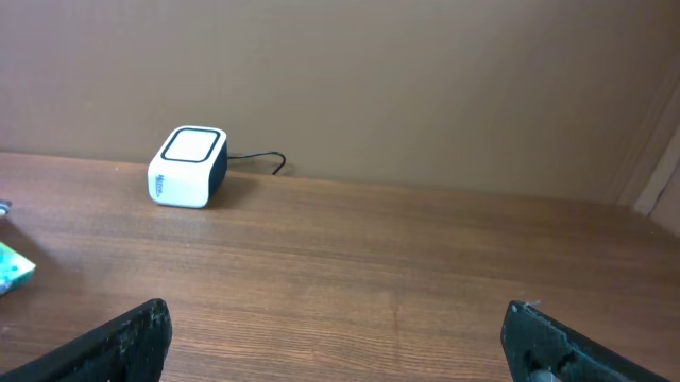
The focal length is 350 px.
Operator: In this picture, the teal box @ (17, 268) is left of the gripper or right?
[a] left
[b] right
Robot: a
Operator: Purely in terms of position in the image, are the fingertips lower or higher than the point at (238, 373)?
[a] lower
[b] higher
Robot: b
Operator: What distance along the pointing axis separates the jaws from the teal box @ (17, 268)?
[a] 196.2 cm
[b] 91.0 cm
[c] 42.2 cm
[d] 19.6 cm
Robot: d
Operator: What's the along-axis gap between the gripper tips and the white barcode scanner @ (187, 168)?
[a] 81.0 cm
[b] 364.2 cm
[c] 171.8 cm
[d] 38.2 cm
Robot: d
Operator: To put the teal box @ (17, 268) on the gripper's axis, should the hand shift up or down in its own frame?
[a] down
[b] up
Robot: a
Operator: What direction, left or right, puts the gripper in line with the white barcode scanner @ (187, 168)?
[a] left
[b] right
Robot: a
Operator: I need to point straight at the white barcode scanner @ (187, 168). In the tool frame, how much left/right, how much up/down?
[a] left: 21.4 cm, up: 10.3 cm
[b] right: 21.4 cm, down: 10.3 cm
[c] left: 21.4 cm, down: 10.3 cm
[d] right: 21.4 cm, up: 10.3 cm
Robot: c
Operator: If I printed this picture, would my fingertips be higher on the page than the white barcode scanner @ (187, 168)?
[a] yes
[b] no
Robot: b
